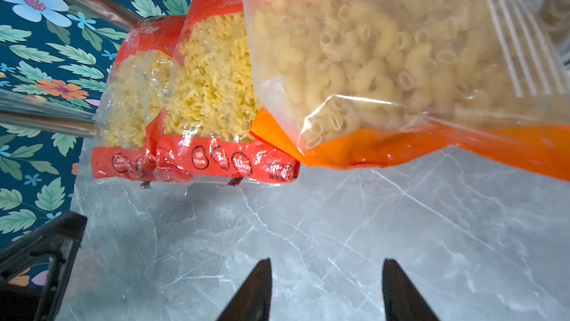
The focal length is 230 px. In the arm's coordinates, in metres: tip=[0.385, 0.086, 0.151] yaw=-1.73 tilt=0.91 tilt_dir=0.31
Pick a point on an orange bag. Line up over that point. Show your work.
Orange bag: pixel (390, 53)
Spot straight below the gripper: (399, 245)
Error right in the picture ≈ 0.030 m, after correcting for the viewing angle (in raw pixels, the point is left of the landing spot)
Error up in the picture ≈ 0.101 m
Picture right, in the arm's axes = (cos(yaw), sin(yaw)) = (cos(-1.73), sin(-1.73)) = (-0.159, -0.987)
Picture up, in the arm's axes = (-sin(yaw), cos(yaw)) = (0.987, -0.159)
Move = error right × picture right + error up × picture up = 0.030 × (-0.159, -0.987) + 0.101 × (0.987, -0.159) = (0.095, -0.046) m
Goal = tip + move = (0.385, 0.086) + (0.095, -0.046) = (0.480, 0.040) m
Distance to move = √(0.095² + (-0.046)²) = 0.106 m
Lined up already (within 0.02 m)? 0.106 ≥ 0.02, so no
